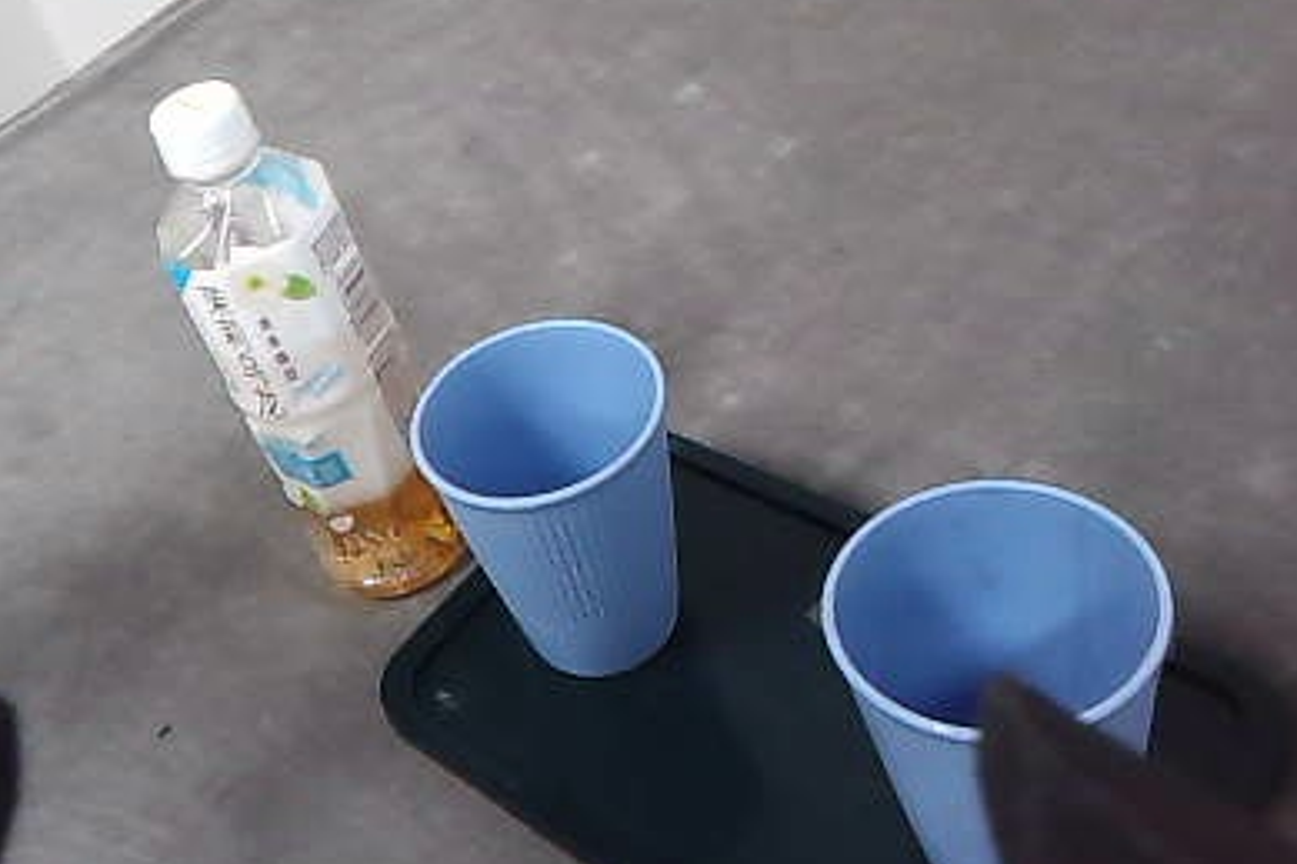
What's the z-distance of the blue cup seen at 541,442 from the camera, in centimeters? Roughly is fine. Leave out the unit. 52
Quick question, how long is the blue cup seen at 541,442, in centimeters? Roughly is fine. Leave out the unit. 12
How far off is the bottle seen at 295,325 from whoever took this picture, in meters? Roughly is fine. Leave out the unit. 0.47
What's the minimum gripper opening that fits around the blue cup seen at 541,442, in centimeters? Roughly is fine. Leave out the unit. 7
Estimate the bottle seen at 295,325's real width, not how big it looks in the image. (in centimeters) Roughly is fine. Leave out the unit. 6
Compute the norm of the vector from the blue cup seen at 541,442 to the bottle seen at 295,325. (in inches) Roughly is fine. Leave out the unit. 4
